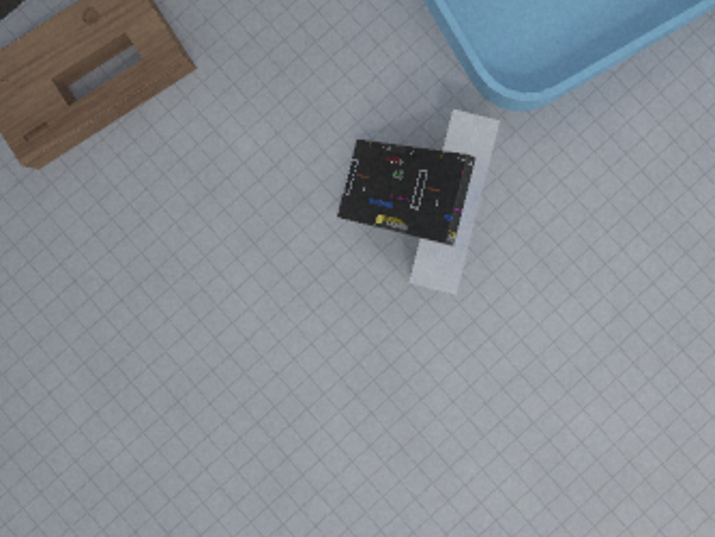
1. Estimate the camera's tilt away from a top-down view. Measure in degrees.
5
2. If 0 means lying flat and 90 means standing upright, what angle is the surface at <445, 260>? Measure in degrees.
0
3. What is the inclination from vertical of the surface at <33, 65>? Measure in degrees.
90
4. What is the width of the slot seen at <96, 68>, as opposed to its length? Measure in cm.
2.3
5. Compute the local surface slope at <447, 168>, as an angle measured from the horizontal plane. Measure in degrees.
41
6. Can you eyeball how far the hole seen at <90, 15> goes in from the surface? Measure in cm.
0.4
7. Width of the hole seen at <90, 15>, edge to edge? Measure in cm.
1.2
